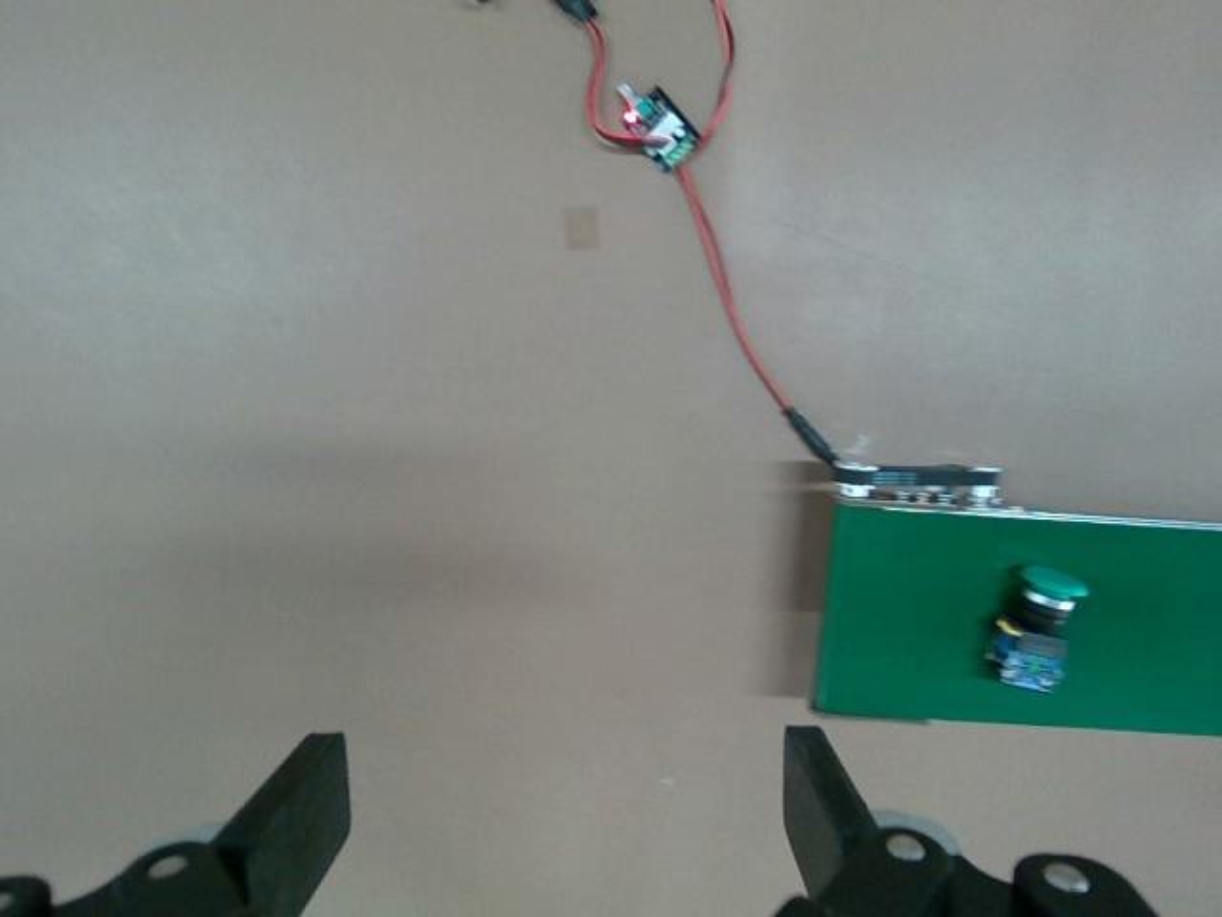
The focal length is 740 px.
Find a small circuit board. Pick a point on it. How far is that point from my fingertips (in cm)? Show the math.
Where the fingertips would meet: pixel (570, 746), depth: about 16.4 cm
Small circuit board: pixel (655, 119), depth: about 51.0 cm
Ahead = object depth - fingertip depth = 51.0 - 16.4 = 34.6 cm
Right of the fingertips: about 3.7 cm
Down from the fingertips: about -30.3 cm
Distance = sqrt(ahead^2 + right^2 + down^2) = sqrt(34.6^2 + 3.7^2 + (-30.3)^2) = 46.1 cm
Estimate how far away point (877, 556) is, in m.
0.498
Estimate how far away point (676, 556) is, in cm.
57.0
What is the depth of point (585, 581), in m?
0.575
